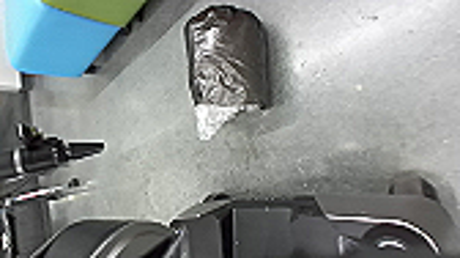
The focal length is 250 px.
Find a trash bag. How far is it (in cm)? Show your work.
Pixel: (225, 37)
Endpoints: (188, 74), (267, 67)
Apparent span = √((267 - 188)² + (74 - 67)²) = 79 px
True span ≈ 23.6 cm
Distance from the camera = focal length × true span / apparent span = 250 × 23.6 / 79 = 74.7 cm
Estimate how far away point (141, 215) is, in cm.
133.5
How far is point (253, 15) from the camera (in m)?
0.743
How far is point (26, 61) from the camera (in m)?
1.277
